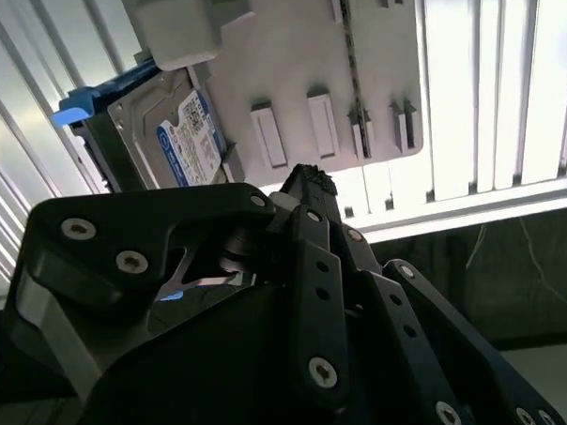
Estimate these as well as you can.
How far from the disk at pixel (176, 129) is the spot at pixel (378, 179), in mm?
roughly 200 millimetres
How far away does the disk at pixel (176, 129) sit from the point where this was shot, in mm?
roughly 226 millimetres
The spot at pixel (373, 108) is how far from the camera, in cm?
roughly 30.5 centimetres
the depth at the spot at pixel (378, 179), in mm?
roughly 352 millimetres
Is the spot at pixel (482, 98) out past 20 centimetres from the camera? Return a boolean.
true
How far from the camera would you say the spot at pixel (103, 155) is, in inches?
roughly 6.9 inches
